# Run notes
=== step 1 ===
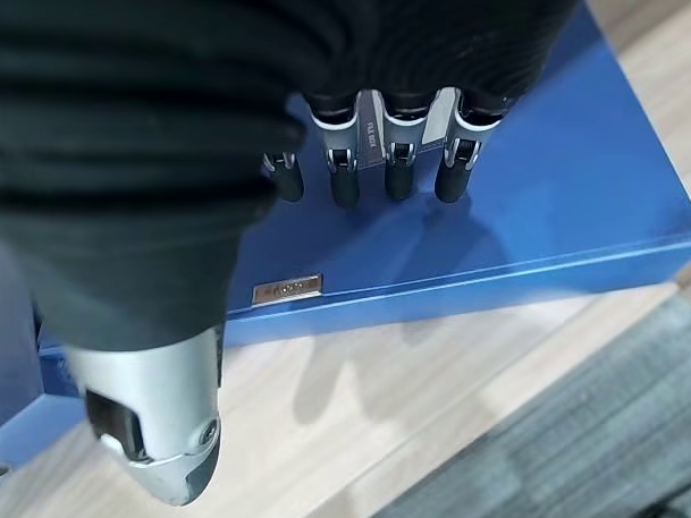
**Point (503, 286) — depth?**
about 16.7 cm

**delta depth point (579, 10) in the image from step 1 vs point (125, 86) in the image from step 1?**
about 16.5 cm

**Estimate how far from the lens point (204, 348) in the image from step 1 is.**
about 7.5 cm

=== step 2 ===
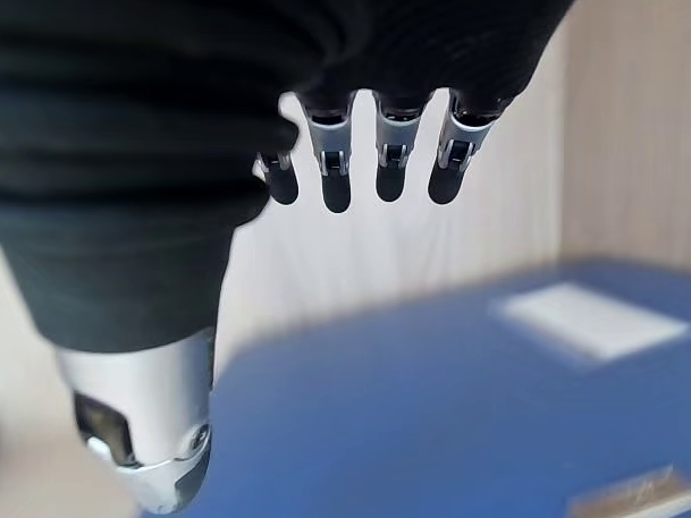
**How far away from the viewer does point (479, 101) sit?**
about 10.0 cm

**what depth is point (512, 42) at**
about 7.5 cm

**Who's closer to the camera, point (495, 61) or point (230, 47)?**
point (230, 47)

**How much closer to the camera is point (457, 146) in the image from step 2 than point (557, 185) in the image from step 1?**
2.5 cm

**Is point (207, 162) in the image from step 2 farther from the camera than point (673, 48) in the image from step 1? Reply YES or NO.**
NO

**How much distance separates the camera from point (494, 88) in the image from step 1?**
about 8.6 cm

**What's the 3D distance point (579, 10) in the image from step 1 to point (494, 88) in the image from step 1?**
about 18.4 cm

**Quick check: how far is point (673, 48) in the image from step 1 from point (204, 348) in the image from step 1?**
about 31.3 cm

